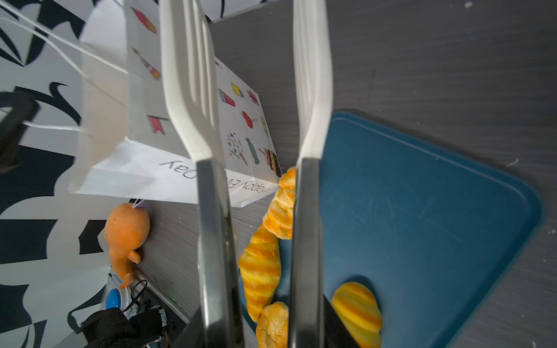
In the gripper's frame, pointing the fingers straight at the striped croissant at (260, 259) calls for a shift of 0.3in left and 6.6in down.
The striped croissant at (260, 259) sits 9.2in from the gripper's fingertips.
